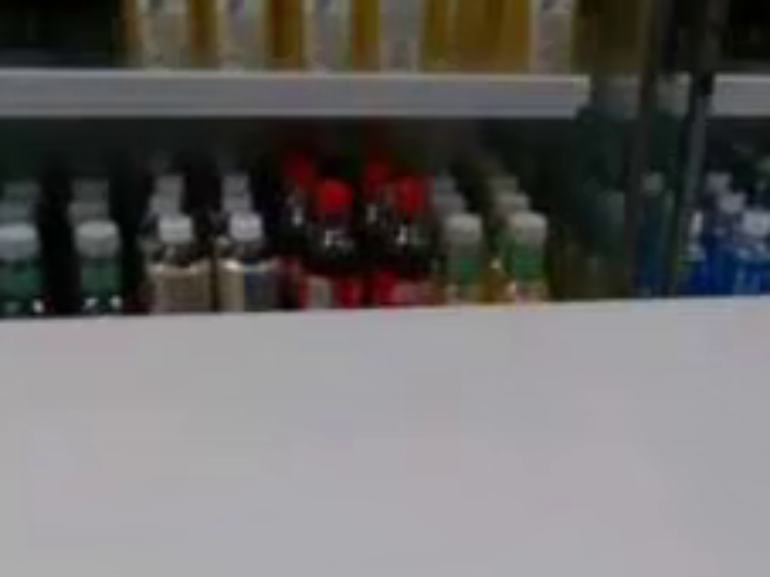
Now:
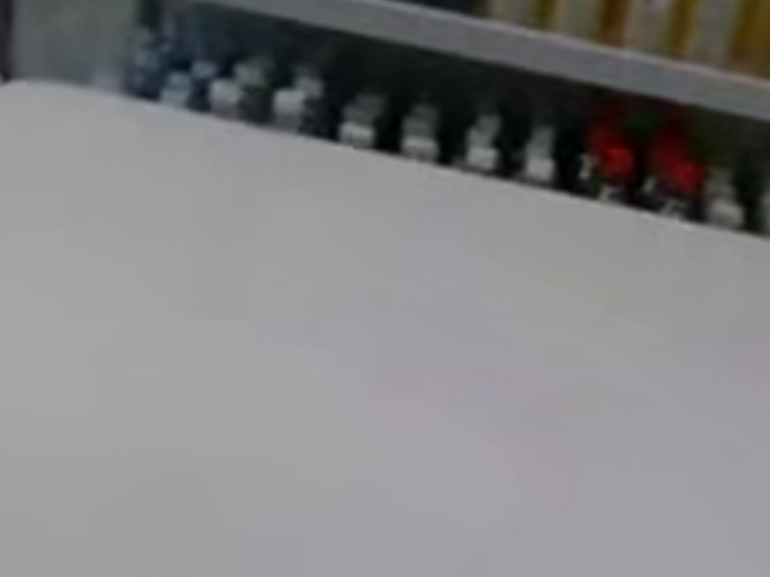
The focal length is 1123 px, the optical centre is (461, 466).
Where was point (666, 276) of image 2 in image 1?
[606, 416]
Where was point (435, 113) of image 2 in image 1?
[104, 188]
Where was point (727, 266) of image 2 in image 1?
[661, 370]
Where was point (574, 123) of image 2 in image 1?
[268, 163]
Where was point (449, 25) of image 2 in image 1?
[96, 84]
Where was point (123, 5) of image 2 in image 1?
out of view
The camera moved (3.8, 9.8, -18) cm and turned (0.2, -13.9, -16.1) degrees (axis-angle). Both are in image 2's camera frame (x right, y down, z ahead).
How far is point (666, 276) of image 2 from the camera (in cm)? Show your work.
In image 1: (606, 416)
Lens distortion: small
Corrected for the turn = (606, 416) rotated by (-0.2, 13.9, 16.1) degrees = (903, 502)
Shift in x = 903 - 666 = 237 px
Pixels from centre = 903 - 461 = 442 px
Depth = (focal length * move right - pixels from centre * move ahead) / shift = (1123 * 3.8 - 442 * (-18)) / 237 = (4267.4 - (-7956)) / 237 = 12223.4 / 237 = 51.6 cm
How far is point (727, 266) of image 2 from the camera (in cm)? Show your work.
In image 1: (661, 370)
Lens distortion: small
Corrected for the turn = (661, 370) rotated by (-0.2, 13.9, 16.1) degrees = (978, 471)
Shift in x = 978 - 727 = 251 px
Pixels from centre = 978 - 461 = 517 px
Depth = (focal length * move right - pixels from centre * move ahead) / shift = (1123 * 3.8 - 517 * (-18)) / 251 = (4267.4 - (-9306)) / 251 = 13573.4 / 251 = 54.1 cm
